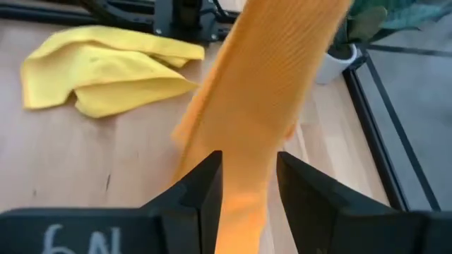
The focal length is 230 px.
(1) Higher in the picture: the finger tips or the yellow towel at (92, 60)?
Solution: The yellow towel at (92, 60)
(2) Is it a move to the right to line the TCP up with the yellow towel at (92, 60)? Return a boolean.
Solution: False
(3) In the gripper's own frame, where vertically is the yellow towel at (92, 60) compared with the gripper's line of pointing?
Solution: Up: 2.8 cm
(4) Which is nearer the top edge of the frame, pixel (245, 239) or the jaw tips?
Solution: The jaw tips
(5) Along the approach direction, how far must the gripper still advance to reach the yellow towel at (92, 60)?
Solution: 26.9 cm
